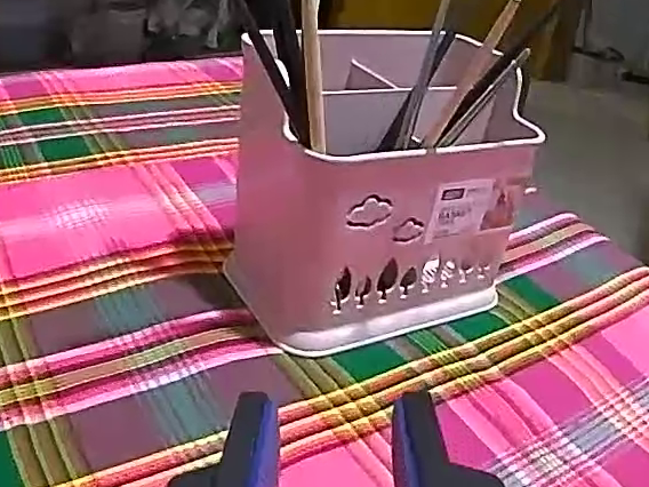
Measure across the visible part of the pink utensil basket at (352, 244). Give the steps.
Real size ≈ 18.0 cm
Opposite edges: (373, 340), (399, 31)
Apparent size = √((399 − 373)² + (340 − 31)²) = 310 px
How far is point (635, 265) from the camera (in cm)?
48.3
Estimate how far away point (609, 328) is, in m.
0.41
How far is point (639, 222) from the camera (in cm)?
225.8
